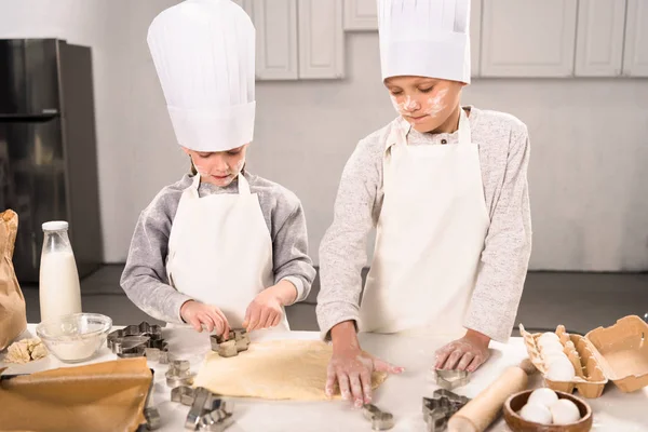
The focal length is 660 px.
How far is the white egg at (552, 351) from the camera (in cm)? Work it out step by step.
Endpoints: (540, 351), (563, 349)
Actual size ≈ 3.7 cm
Apparent size = √((563 - 540)² + (351 - 349)²) = 23 px
Distance = focal length × actual size / apparent size = 660 × 3.7 / 23 = 106.2 cm
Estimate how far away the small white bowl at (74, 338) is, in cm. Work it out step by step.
Endpoints: (42, 342), (112, 321)
Actual size ≈ 12.6 cm
Apparent size = √((112 - 42)² + (342 - 321)²) = 73 px
Distance = focal length × actual size / apparent size = 660 × 12.6 / 73 = 113.9 cm
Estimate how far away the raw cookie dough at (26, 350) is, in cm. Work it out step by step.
Endpoints: (5, 359), (46, 348)
Actual size ≈ 7.4 cm
Apparent size = √((46 - 5)² + (359 - 348)²) = 42 px
Distance = focal length × actual size / apparent size = 660 × 7.4 / 42 = 116.3 cm
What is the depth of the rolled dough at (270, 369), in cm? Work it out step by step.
Endpoints: (197, 370), (327, 370)
Actual size ≈ 20.8 cm
Apparent size = 327 - 197 = 130 px
Distance = focal length × actual size / apparent size = 660 × 20.8 / 130 = 105.6 cm
